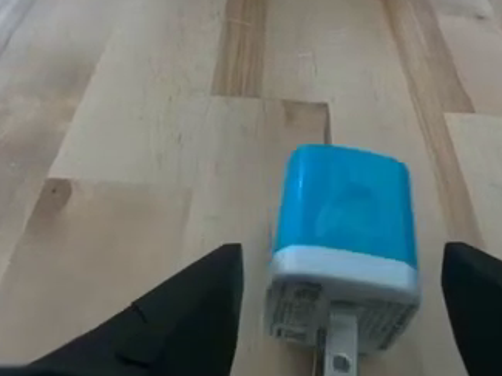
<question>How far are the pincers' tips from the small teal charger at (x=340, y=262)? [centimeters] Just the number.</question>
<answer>0.9</answer>
